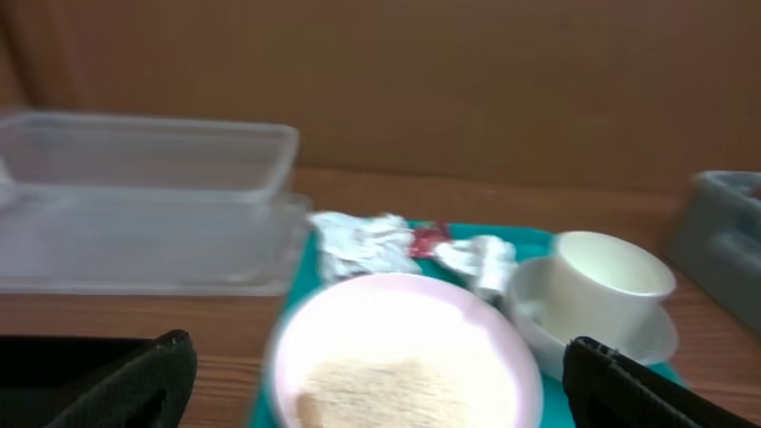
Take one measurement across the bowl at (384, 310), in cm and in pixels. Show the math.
True size ≈ 17.8 cm
Edge pixels: (274, 350), (528, 350)
Size in the image = 528 - 274 = 254 px
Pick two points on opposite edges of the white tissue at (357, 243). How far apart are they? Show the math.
True size ≈ 9.6 cm
Edge pixels: (318, 249), (413, 236)
Size in the image = √((413 - 318)² + (249 - 236)²) = 96 px
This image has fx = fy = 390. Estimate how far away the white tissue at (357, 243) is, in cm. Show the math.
Depth = focal length × true size / size in the image = 390 × 9.6 / 96 = 39.0 cm
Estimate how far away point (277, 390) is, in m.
0.241
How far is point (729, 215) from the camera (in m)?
0.378
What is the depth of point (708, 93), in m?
0.554
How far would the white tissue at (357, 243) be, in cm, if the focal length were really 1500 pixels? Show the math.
Depth = focal length × true size / size in the image = 1500 × 9.6 / 96 = 150.0 cm
